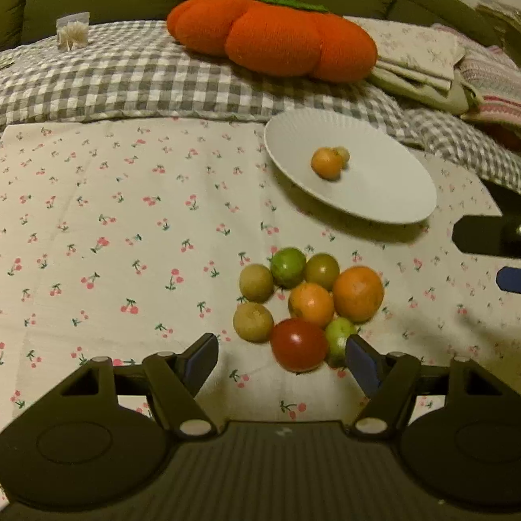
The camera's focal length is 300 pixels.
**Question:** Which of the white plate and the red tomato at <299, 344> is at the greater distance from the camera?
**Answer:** The white plate.

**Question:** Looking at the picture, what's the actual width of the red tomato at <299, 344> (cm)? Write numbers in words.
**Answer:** Three centimetres.

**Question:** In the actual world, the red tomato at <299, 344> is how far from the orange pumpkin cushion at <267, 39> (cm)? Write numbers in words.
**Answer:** Thirty-six centimetres.

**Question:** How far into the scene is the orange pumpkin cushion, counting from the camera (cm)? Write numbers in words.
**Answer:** Thirty centimetres.

